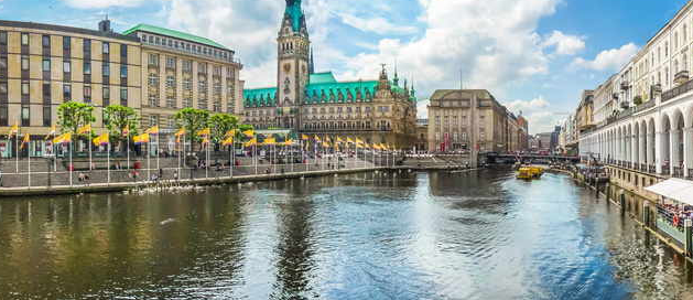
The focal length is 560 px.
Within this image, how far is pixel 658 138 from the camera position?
49397 millimetres

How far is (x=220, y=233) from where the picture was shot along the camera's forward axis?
134ft

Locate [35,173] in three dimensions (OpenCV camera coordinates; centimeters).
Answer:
(-3945, 291, 7208)

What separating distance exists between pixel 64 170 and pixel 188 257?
174 feet

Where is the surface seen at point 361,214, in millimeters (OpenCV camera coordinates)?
(1482, 5994, 52695)

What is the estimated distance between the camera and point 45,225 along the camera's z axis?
43.4 m

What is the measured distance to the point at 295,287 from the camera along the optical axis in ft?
88.6

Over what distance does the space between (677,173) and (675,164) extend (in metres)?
0.79

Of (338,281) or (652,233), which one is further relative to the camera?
(652,233)

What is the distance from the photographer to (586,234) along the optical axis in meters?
40.6

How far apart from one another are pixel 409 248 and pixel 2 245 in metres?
25.5

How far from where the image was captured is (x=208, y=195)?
219 ft

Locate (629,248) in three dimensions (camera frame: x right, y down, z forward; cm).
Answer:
(1745, 604, 3425)

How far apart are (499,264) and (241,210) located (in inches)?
1146

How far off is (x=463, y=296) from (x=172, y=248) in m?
18.9

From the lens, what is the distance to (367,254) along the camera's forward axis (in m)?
34.3

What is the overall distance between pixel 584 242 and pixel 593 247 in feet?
7.05

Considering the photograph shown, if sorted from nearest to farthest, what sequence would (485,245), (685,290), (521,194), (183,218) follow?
1. (685,290)
2. (485,245)
3. (183,218)
4. (521,194)

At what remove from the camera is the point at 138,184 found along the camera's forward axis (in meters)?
73.9

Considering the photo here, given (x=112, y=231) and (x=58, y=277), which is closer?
(x=58, y=277)

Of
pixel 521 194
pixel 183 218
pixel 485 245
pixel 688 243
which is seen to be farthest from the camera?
pixel 521 194

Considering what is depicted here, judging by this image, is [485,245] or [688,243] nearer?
[688,243]

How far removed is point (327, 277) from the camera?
94.4 feet
